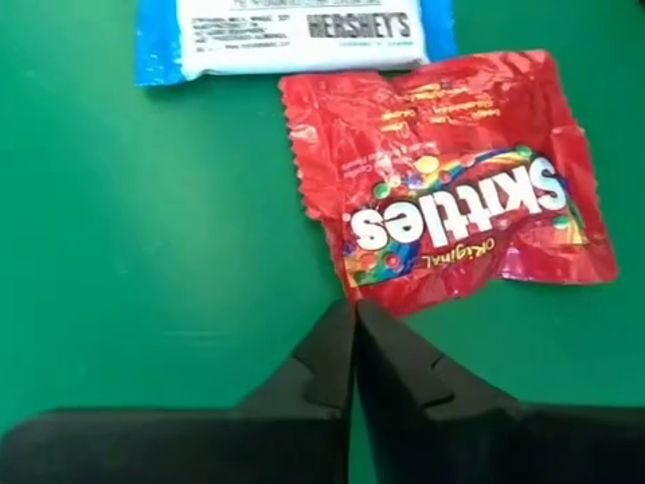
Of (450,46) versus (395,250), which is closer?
(395,250)

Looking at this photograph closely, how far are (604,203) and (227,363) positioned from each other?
12.0 cm

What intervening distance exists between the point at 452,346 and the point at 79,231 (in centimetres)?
10.0

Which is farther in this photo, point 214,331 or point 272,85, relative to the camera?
point 272,85

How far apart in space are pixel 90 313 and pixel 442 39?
12.7 centimetres

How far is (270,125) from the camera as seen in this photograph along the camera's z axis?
0.408 feet

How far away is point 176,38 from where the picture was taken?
0.119 metres

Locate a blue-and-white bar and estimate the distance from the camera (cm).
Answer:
(286, 32), 12.3 cm

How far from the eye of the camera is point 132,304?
10.6cm

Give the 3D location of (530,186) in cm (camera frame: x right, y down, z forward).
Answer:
(5.7, -1.5, 12.0)

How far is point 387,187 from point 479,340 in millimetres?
47

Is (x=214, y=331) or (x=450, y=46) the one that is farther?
(x=450, y=46)

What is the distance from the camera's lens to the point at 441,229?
0.114 metres

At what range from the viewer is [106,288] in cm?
10.6

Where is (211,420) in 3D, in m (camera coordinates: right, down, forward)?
(-0.009, 0.014, 0.034)

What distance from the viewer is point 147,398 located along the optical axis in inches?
3.98

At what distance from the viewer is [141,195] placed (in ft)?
0.374

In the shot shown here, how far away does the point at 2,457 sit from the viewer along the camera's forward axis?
35 mm
